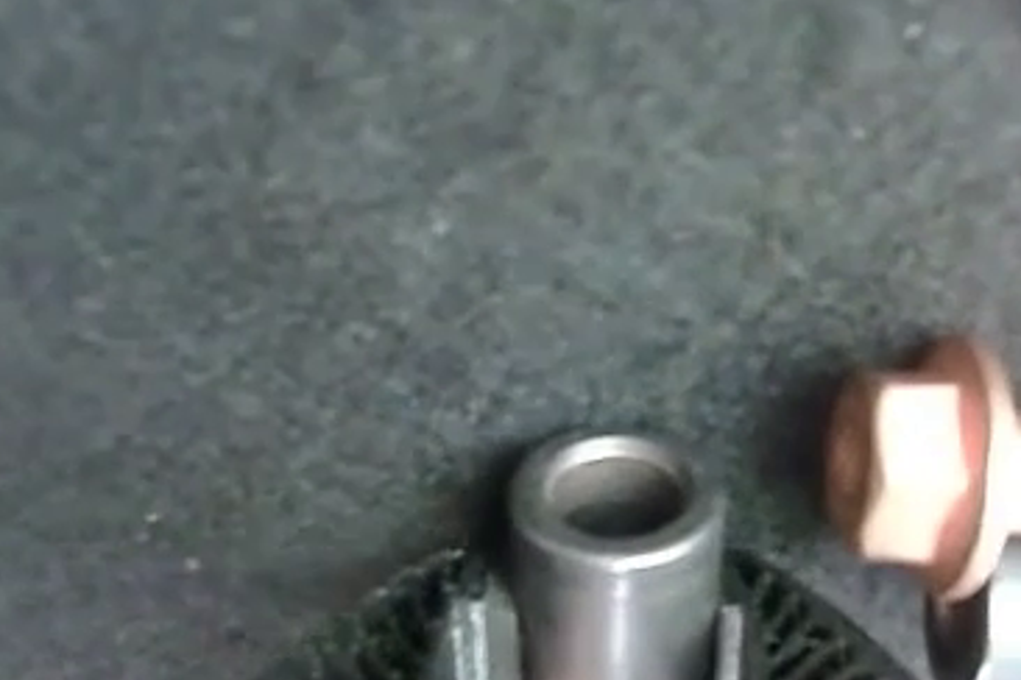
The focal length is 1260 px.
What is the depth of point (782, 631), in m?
0.11
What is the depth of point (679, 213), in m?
0.11
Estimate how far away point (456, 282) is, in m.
0.11
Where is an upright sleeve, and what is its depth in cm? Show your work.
Location: (609, 653)
Edges: (516, 636), (739, 616)
Span in the image = √((739 − 516)² + (636 − 616)²) = 224 px
Actual span ≈ 2.1 cm
Depth = focal length × actual span ÷ span in the image = 1260 × 2.1 ÷ 224 = 11.8 cm
